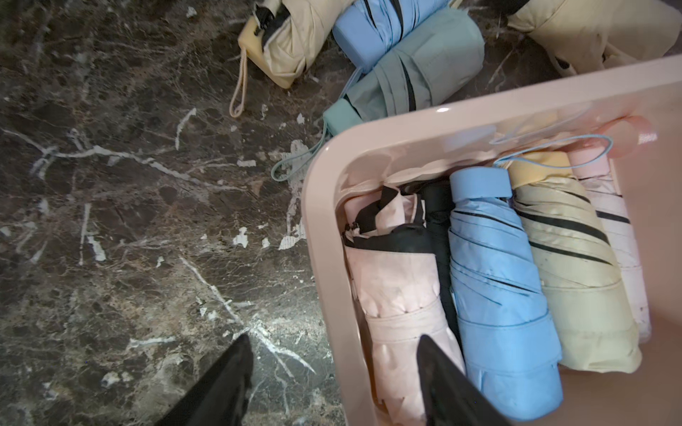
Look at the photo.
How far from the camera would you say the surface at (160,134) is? Roughly 0.235 m.
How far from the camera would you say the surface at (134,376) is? Roughly 0.229 m.
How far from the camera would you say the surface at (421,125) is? Roughly 0.100 m.
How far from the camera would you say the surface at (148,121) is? Roughly 0.234 m.
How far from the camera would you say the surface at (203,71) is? Roughly 0.238 m.
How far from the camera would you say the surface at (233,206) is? Roughly 0.238 m.
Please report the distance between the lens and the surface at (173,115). Roughly 0.236 m.
